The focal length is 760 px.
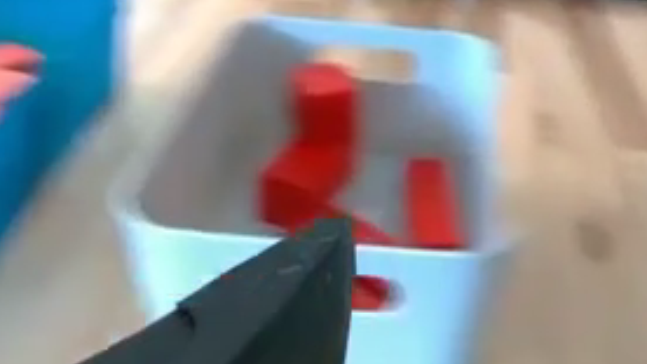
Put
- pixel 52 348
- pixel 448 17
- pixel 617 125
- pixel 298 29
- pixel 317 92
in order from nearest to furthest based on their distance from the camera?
pixel 52 348, pixel 317 92, pixel 298 29, pixel 617 125, pixel 448 17

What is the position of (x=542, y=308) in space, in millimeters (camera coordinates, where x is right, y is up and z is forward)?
(100, -58, 339)

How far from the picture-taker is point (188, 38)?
58.4 cm

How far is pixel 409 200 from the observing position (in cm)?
38.4

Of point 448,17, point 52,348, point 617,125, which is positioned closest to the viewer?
point 52,348

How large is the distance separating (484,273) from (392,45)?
7.56 inches

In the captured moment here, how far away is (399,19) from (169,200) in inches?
14.17

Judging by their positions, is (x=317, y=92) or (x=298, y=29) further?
(x=298, y=29)

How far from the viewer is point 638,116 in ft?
1.623

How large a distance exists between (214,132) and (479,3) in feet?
1.227

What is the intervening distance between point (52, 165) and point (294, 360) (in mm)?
373

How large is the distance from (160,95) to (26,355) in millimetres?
220

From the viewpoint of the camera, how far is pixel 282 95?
0.431 metres

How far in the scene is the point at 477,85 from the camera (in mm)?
399

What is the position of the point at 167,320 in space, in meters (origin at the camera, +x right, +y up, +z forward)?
(-0.015, -0.013, 0.081)

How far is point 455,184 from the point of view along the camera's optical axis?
1.341 feet

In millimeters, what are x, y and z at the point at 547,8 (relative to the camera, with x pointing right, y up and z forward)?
(204, 158, 662)

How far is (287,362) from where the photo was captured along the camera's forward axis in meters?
0.081

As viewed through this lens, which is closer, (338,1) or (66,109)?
(66,109)

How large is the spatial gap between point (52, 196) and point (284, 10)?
0.285 meters

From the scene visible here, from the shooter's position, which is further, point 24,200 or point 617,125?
point 617,125

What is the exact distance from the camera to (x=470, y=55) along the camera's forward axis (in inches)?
15.69

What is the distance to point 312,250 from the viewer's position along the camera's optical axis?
3.77 inches
